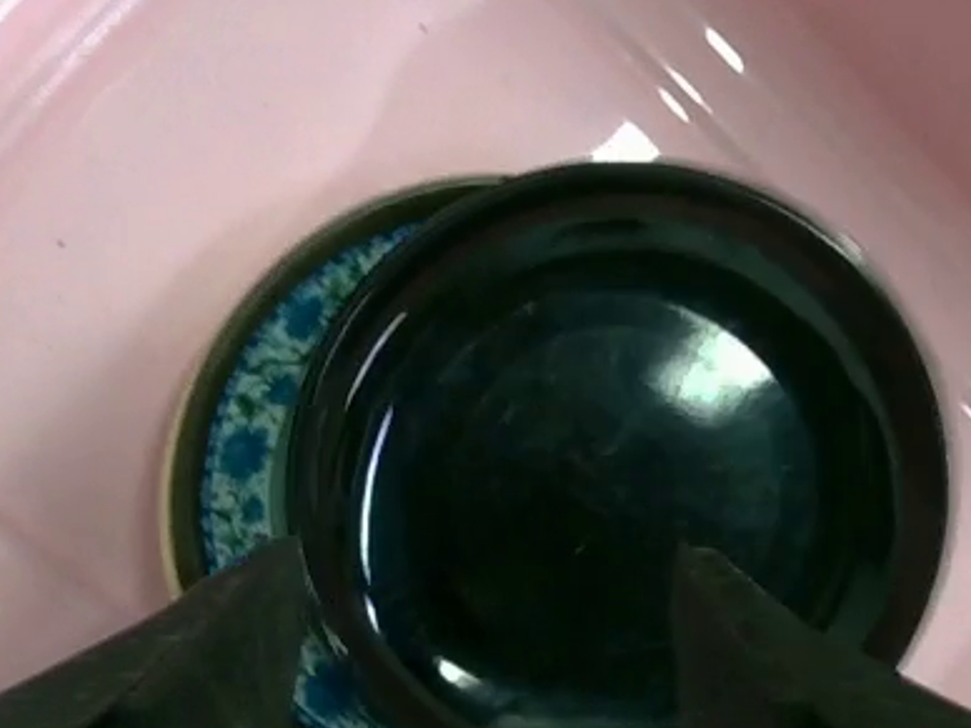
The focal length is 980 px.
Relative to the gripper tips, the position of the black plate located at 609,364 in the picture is higher.
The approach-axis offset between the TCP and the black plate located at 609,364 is 7.0cm.
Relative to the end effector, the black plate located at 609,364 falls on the right.
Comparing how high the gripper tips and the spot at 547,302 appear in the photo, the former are lower.
